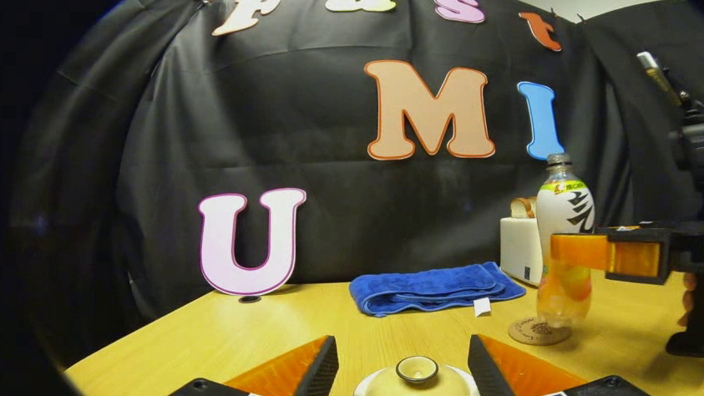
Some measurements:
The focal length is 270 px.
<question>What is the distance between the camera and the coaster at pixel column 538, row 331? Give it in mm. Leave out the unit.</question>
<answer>233</answer>
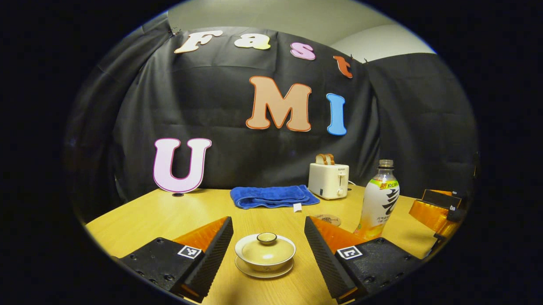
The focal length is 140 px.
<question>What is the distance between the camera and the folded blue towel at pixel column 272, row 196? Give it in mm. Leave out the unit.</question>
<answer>513</answer>
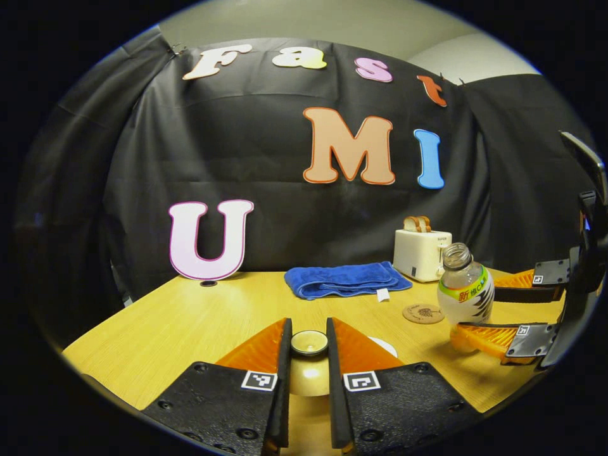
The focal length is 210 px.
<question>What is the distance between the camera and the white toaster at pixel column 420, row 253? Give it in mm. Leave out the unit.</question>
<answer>494</answer>
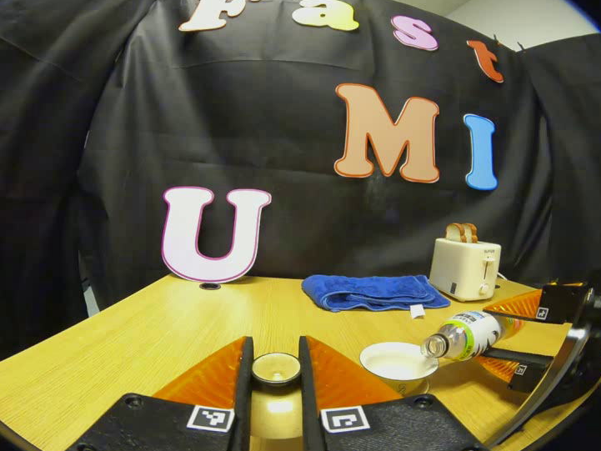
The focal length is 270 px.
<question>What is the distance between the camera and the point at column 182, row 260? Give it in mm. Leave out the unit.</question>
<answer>643</answer>
